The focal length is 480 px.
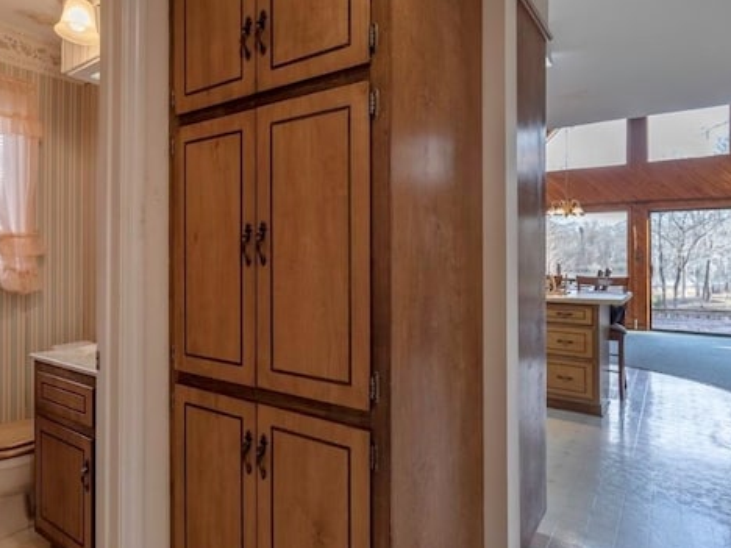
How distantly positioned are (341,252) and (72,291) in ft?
8.00

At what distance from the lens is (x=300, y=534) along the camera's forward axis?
1203 mm

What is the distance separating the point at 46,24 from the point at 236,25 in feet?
6.53

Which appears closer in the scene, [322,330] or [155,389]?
[322,330]

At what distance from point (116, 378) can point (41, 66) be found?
7.32 ft

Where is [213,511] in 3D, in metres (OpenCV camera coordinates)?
(-0.43, 0.67, 1.38)

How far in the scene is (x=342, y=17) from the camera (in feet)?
3.55

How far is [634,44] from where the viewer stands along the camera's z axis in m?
3.13

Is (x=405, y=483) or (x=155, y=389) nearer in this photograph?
(x=405, y=483)

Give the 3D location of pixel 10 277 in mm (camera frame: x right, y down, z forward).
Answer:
(-1921, 17, 2510)

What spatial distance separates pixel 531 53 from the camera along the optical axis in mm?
2054

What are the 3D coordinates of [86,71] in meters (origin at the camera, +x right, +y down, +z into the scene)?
(-1.31, -0.96, 2.17)

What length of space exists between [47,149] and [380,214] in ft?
8.30

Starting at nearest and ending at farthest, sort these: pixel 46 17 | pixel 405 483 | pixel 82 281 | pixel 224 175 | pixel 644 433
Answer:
pixel 405 483 → pixel 224 175 → pixel 46 17 → pixel 82 281 → pixel 644 433

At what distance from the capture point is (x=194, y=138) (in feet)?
4.55

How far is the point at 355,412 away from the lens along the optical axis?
111 cm

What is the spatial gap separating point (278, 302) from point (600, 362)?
3439 millimetres

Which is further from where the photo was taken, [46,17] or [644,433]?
[644,433]

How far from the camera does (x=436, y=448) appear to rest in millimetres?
1263

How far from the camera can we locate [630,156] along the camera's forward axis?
8.95 metres

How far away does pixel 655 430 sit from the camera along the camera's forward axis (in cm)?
371

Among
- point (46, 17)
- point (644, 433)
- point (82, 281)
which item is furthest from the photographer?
point (644, 433)

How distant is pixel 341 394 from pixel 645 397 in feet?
14.6
